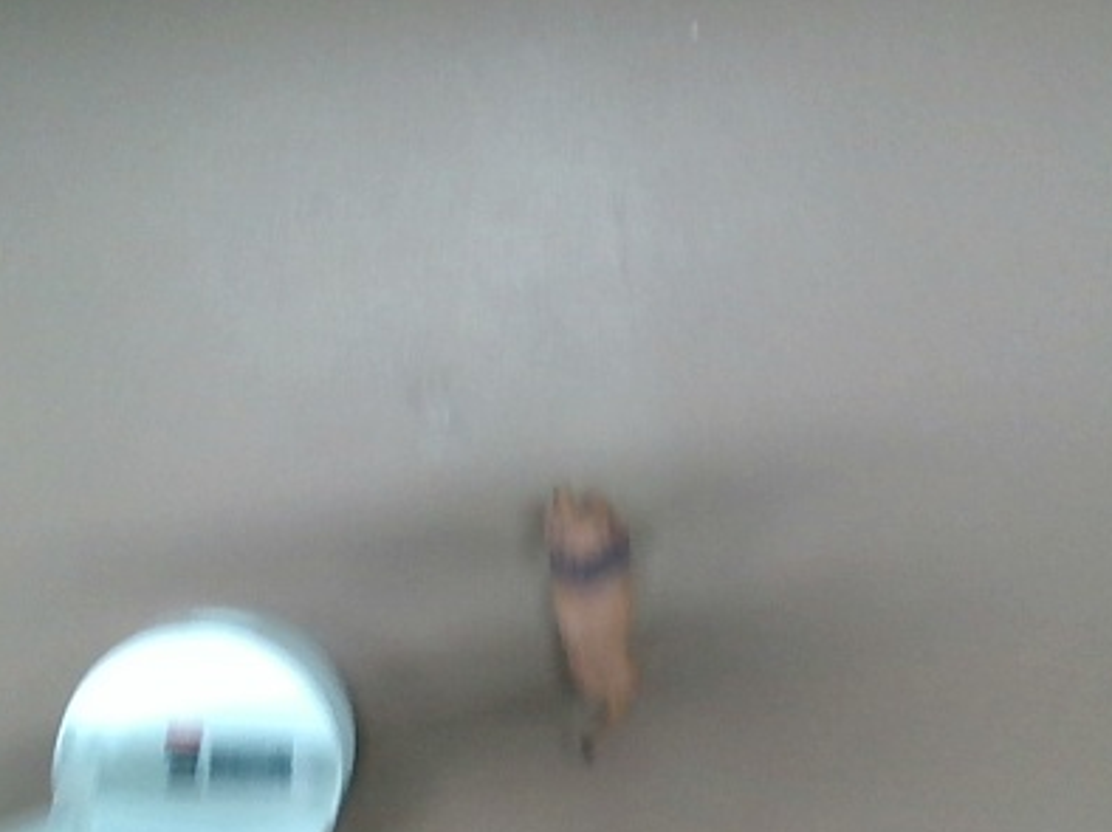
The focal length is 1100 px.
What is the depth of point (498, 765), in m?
0.496
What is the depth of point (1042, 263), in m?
0.481
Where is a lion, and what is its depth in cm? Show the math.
Pixel: (591, 616)
Endpoints: (555, 623), (634, 616)
Span in pixels = √((634 - 555)² + (623 - 616)²) = 79 px
Physical span ≈ 3.2 cm
Depth = focal length · physical span / span in pixels = 1100 · 3.2 / 79 = 44.6 cm
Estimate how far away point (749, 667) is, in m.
0.497
